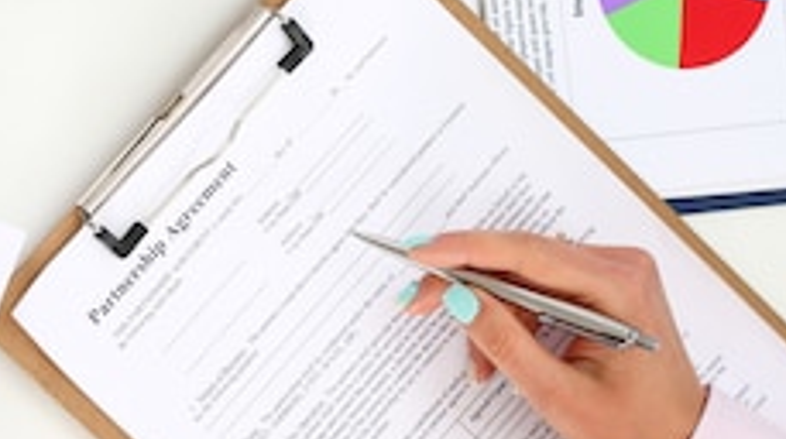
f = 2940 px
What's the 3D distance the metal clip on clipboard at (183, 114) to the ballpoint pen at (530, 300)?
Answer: 6.0 inches
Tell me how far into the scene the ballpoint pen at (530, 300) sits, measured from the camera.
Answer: 44.1 inches
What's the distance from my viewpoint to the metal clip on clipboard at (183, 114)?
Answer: 45.2 inches
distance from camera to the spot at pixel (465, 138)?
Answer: 45.7 inches
